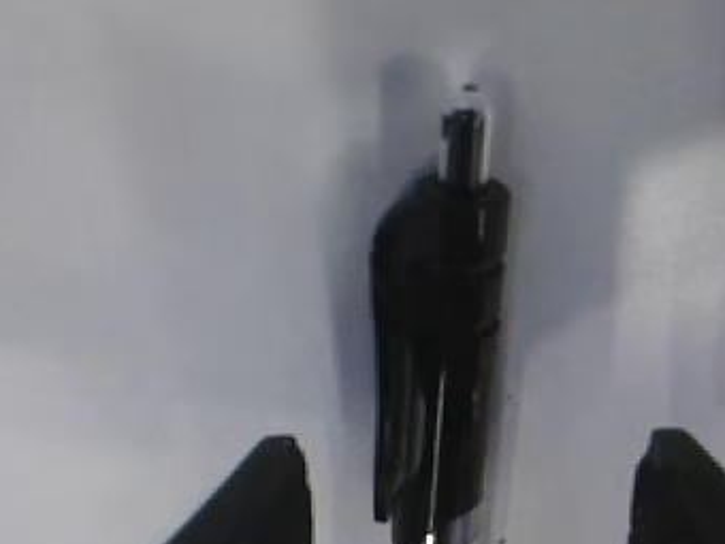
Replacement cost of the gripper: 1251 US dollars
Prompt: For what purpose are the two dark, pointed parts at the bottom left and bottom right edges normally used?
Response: Gripping and holding objects

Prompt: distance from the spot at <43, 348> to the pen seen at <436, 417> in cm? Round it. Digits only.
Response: 5

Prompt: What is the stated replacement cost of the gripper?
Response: The stated replacement cost of the gripper is 1251 US dollars.

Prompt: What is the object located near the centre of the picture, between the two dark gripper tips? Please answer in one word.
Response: Pen

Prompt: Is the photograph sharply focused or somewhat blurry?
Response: The photograph is somewhat blurry.

